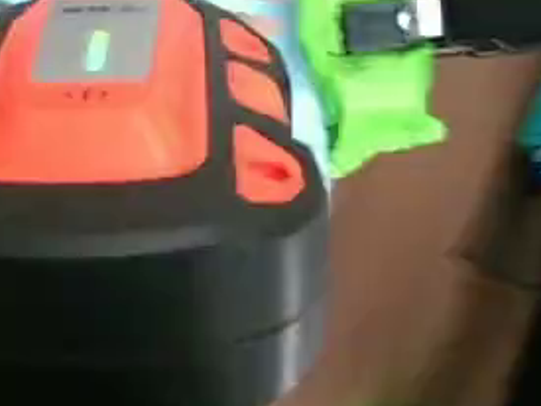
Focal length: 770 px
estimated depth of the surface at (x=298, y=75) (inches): 17
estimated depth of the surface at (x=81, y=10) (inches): 5
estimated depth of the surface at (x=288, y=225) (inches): 4
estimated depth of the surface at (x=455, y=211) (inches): 41
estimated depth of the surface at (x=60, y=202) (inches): 3
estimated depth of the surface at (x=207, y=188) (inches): 4
